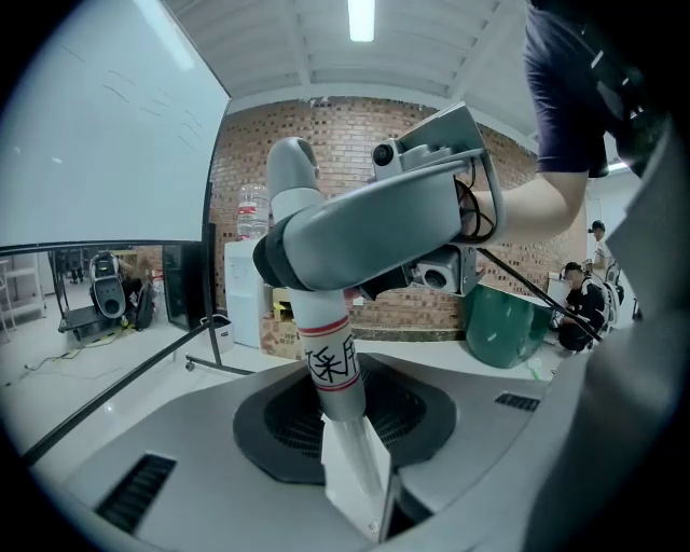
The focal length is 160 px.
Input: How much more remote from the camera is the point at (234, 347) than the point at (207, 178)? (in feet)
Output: Approximately 1.6 feet.
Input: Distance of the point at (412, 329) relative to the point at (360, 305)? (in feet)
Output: Approximately 1.9 feet.
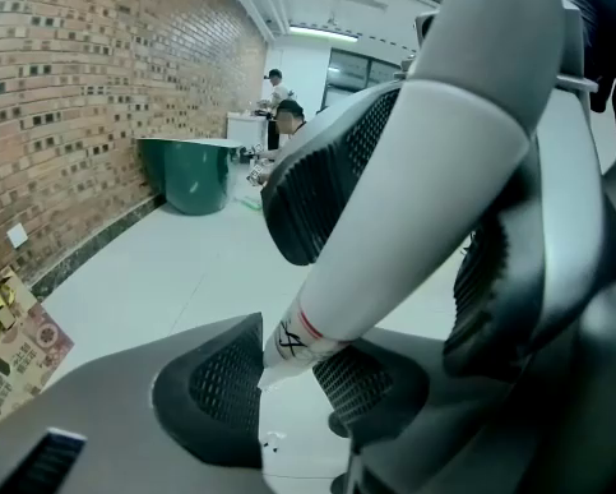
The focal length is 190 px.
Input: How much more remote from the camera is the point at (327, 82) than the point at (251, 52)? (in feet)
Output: Approximately 3.8 feet.
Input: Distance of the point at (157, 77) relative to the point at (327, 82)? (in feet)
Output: Approximately 12.3 feet.
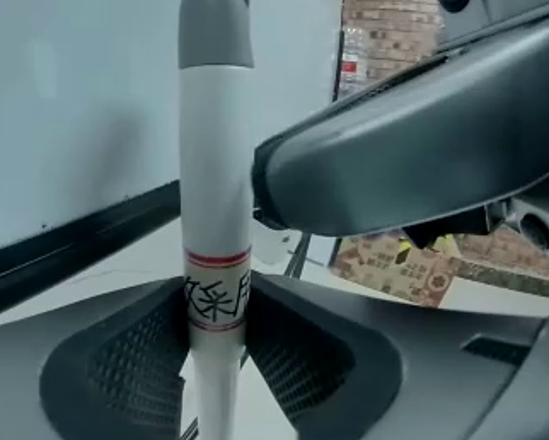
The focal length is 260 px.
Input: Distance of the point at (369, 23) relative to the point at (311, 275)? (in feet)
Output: Approximately 4.9 feet.
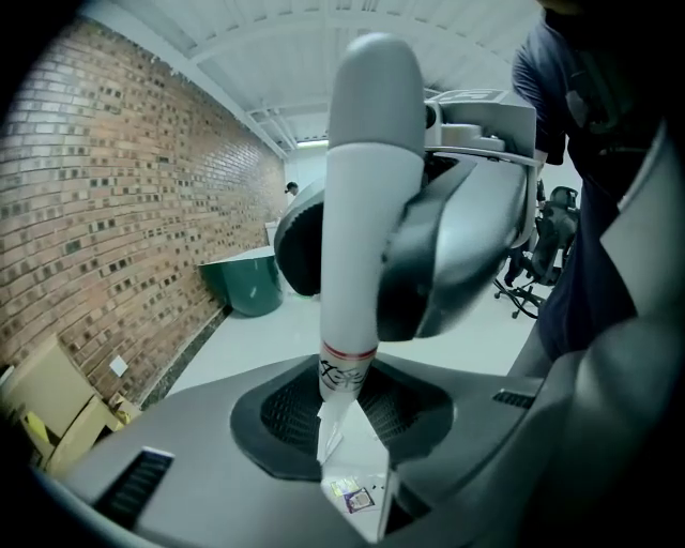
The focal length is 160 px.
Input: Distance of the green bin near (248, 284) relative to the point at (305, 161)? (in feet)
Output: Approximately 12.8 feet.
